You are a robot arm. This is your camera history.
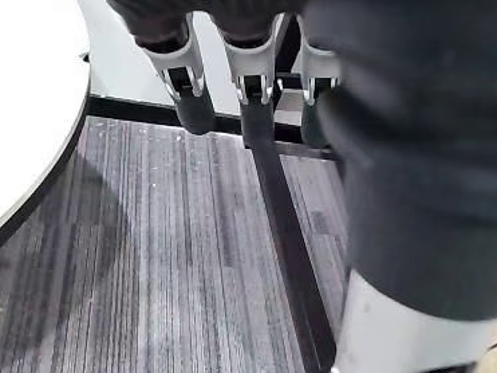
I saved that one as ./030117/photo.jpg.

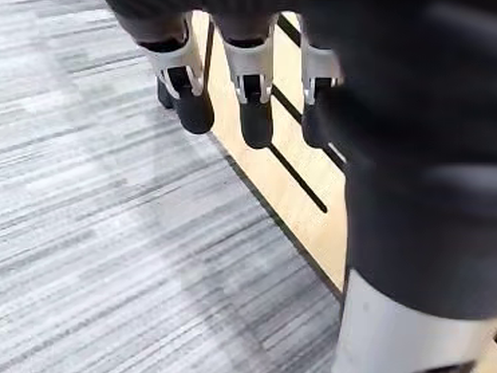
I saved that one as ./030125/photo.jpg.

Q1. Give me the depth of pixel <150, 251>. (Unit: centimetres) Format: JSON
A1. {"result_cm": 66.5}

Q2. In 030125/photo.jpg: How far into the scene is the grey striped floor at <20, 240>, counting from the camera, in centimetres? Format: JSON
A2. {"result_cm": 64.2}

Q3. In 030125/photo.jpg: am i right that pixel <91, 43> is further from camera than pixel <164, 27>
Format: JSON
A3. {"result": true}

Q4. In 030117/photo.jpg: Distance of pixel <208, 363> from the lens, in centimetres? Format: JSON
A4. {"result_cm": 56.8}

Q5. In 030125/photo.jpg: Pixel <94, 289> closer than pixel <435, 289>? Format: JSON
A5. {"result": false}

